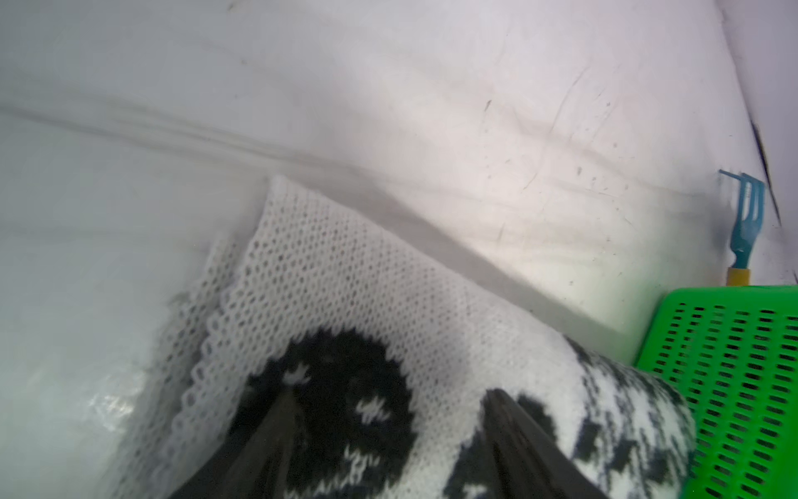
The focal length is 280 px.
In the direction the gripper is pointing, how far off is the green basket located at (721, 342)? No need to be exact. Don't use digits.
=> Four inches.
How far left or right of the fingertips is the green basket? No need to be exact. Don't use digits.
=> Right: ten inches.
